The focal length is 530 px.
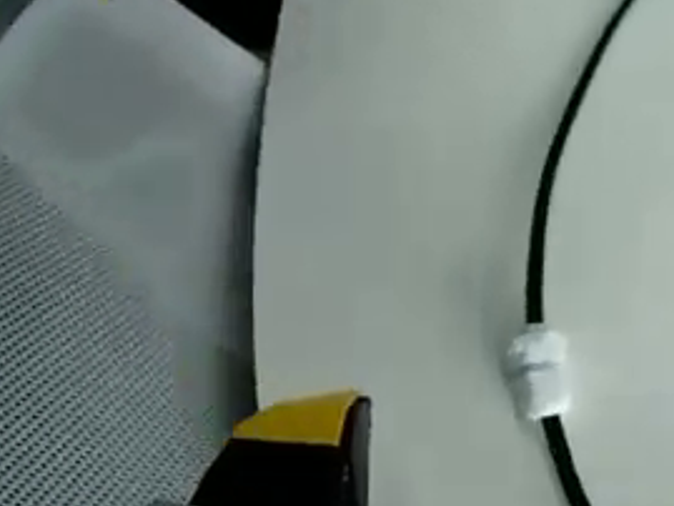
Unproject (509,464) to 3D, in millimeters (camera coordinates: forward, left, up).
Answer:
(168, -53, -76)

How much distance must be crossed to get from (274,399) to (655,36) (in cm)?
26.2

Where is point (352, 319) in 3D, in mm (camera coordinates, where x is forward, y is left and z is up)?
(229, -6, -28)

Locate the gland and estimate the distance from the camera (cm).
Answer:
(537, 374), 16.1 cm

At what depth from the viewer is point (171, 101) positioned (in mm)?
322

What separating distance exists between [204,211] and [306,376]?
4.96 inches

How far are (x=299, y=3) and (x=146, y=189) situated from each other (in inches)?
8.29

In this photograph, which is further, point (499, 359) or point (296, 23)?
point (296, 23)

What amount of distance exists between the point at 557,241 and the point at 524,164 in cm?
4.5

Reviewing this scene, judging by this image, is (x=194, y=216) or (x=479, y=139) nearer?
(x=479, y=139)

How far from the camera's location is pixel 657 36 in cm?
22.1

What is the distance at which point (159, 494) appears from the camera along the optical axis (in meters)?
0.22

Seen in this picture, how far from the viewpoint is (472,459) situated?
17.6 cm

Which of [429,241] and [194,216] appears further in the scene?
[194,216]

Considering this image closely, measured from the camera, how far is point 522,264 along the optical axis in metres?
0.20

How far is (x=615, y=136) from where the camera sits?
0.21 meters

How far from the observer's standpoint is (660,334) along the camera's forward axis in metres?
0.16

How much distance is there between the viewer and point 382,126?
0.914ft
